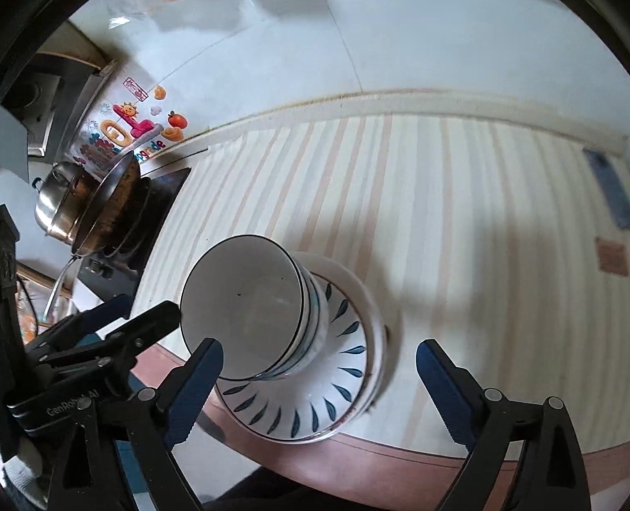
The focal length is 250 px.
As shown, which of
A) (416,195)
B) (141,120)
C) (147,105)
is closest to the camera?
(416,195)

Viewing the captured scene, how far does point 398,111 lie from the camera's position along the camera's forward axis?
35.8 cm

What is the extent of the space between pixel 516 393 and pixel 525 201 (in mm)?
226

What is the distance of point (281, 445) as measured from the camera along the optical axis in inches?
8.90

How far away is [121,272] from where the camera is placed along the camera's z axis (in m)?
0.507

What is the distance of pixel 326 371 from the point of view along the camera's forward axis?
22.7 centimetres

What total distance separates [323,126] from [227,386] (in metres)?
0.433

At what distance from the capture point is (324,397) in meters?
0.215

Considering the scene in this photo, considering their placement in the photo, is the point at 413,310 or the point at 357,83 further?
the point at 357,83

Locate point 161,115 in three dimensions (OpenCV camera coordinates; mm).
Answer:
(-380, -353, 473)

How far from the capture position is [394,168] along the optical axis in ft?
1.056

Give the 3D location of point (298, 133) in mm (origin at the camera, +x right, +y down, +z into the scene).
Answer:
(-31, -229, 434)

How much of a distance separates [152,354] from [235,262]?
31.6cm

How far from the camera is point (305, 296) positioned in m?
0.164

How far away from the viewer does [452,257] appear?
0.246 metres

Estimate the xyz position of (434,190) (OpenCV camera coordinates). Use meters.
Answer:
(0.149, -0.084, 0.285)

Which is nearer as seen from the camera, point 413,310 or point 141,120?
point 413,310

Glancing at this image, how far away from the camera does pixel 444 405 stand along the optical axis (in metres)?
0.075

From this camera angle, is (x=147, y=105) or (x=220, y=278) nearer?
(x=220, y=278)

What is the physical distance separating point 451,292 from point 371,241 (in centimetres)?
10.9

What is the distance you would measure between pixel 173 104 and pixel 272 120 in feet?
0.825

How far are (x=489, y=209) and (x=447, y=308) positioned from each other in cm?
13.5

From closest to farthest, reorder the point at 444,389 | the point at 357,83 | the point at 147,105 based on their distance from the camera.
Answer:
1. the point at 444,389
2. the point at 357,83
3. the point at 147,105
